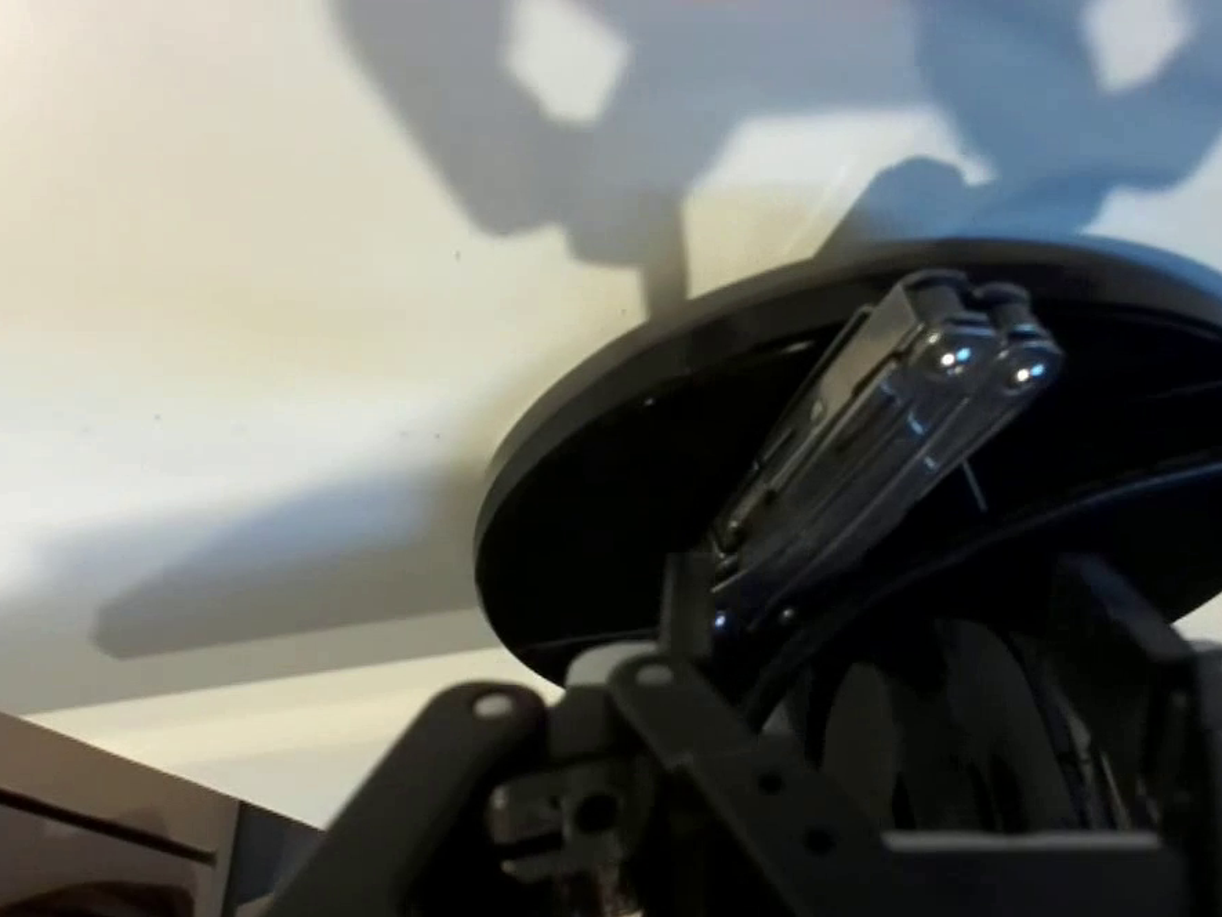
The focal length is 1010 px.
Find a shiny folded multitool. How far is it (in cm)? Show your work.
Pixel: (867, 449)
Edge pixels: (807, 388), (915, 505)
Size in pixels = √((915 − 807)² + (505 − 388)²) = 159 px
Physical size ≈ 3.0 cm
Distance from the camera = focal length × physical size / size in pixels = 1010 × 3.0 / 159 = 19.1 cm
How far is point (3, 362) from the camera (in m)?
0.19
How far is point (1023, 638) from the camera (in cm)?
23.9
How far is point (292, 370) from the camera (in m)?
0.20
